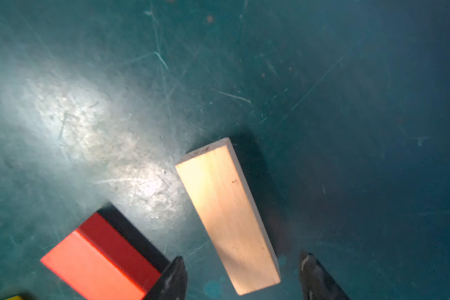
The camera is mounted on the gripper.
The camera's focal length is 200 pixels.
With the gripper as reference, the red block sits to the left.
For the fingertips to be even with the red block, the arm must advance 10 millimetres.
